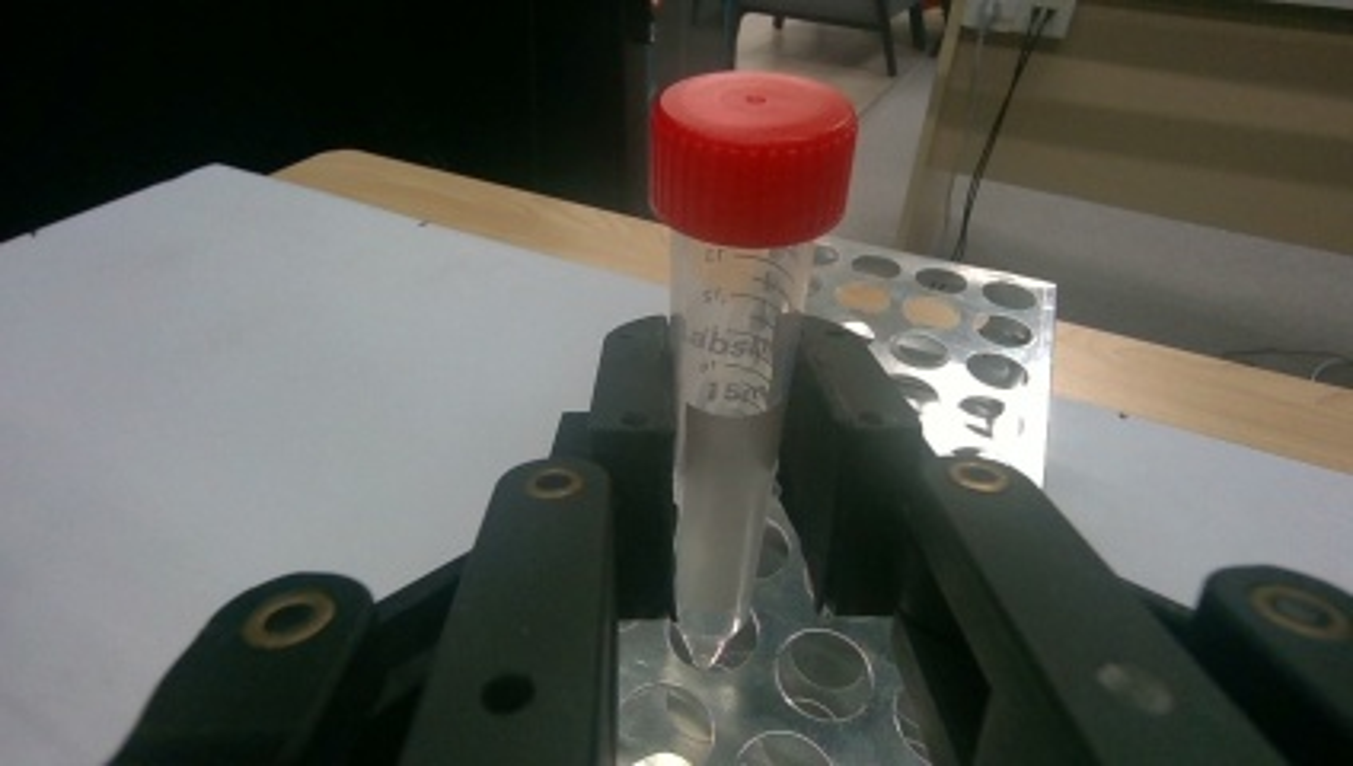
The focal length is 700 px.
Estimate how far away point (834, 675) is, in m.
0.137
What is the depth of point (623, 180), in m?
1.568
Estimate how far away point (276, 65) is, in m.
0.993
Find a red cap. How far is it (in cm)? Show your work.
Location: (754, 129)
Endpoints: (652, 151), (850, 167)
Size in pixels = √((850 − 652)² + (167 − 151)²) = 199 px
Physical size ≈ 1.9 cm
Depth = focal length × physical size / size in pixels = 700 × 1.9 / 199 = 6.7 cm
